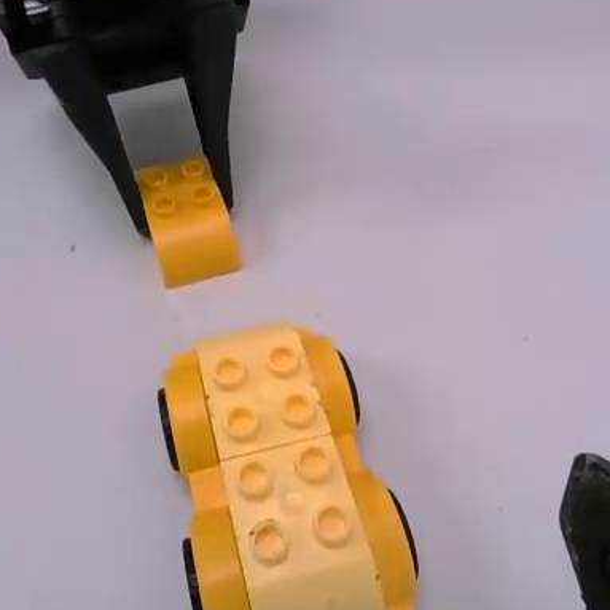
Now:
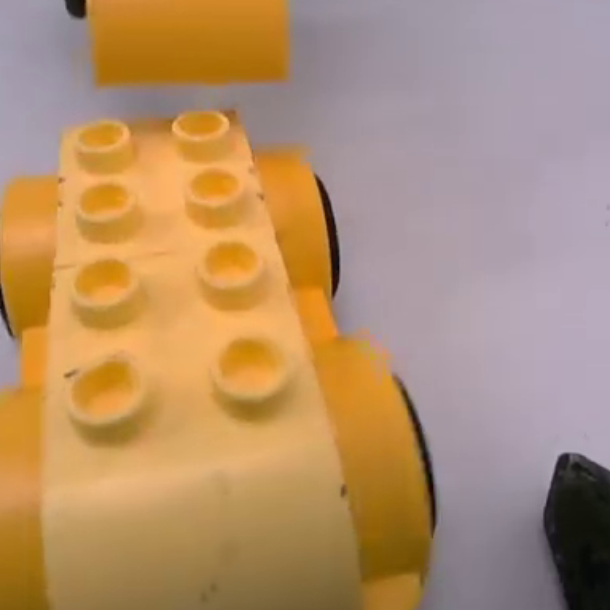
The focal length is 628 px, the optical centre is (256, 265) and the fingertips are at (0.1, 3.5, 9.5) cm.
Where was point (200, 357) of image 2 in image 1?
[305, 514]
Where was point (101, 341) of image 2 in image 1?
[257, 508]
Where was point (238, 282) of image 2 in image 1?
[319, 474]
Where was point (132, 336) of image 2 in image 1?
[271, 504]
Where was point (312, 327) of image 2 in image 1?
[350, 470]
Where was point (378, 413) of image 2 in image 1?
[387, 523]
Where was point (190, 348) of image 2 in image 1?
[301, 511]
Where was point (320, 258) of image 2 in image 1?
[349, 416]
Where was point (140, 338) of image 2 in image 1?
[275, 504]
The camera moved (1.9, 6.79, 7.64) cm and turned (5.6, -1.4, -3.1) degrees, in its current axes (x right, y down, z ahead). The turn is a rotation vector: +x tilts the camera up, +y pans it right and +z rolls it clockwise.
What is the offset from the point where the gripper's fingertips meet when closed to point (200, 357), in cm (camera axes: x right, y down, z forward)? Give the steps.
In image 1: (305, 514)
Lens distortion: small
With the camera's turn undone = (305, 514) rotated by (-5.6, 1.4, 3.1) degrees = (307, 592)
Disparity in y = 592 − 357 = 235 px
Pixels from centre = 592 − 265 = 327 px
Depth = (focal length × move down − pixels from centre × move ahead) ÷ disparity = (628 × 6.79 − 327 × 7.64) ÷ 235 = (4264.12 − 2498.28) ÷ 235 = 1765.84 ÷ 235 = 7.5 cm
Right of the camera = (x − centre x) × depth ÷ focal length = (200 − 256) × 7.5 ÷ 628 = -0.7 cm
Down from the camera = (y − centre y) × depth ÷ focal length = (357 − 265) × 7.5 ÷ 628 = 1.1 cm
From the fingertips = (right, down, depth) − fingertips = (-0.7, 1.1, 7.5) − (0.1, 3.5, 9.5) = (-0.8, -2.4, -2.0) cm
Between the fingers? no
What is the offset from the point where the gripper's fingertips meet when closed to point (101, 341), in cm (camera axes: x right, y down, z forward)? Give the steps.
In image 1: (257, 508)
Lens distortion: small
With the camera's turn undone = (257, 508) rotated by (-5.6, 1.4, 3.1) degrees = (257, 582)
Disparity in y = 582 − 341 = 241 px
Pixels from centre = 582 − 265 = 317 px
Depth = (focal length × move down − pixels from centre × move ahead) ÷ disparity = (628 × 6.79 − 317 × 7.64) ÷ 241 = (4264.12 − 2421.88) ÷ 241 = 1842.24 ÷ 241 = 7.6 cm
Right of the camera = (x − centre x) × depth ÷ focal length = (101 − 256) × 7.6 ÷ 628 = -1.9 cm
Down from the camera = (y − centre y) × depth ÷ focal length = (341 − 265) × 7.6 ÷ 628 = 0.9 cm
From the fingertips = (right, down, depth) − fingertips = (-1.9, 0.9, 7.6) − (0.1, 3.5, 9.5) = (-2.0, -2.6, -1.9) cm
Between the fingers? no
